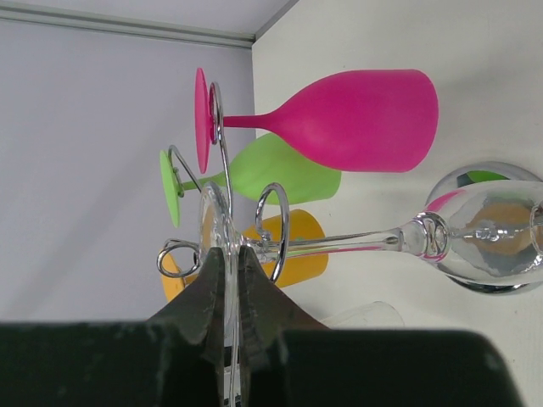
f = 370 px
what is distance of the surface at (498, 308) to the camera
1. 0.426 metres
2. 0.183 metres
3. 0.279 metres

1. 0.426 metres

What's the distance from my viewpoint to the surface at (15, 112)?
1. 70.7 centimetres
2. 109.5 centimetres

1. 70.7 centimetres

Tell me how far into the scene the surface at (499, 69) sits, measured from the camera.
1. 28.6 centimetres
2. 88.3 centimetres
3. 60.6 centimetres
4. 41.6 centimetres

4. 41.6 centimetres

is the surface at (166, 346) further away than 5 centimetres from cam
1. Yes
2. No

2. No

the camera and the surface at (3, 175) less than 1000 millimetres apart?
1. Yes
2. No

1. Yes

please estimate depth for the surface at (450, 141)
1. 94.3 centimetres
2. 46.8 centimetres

2. 46.8 centimetres

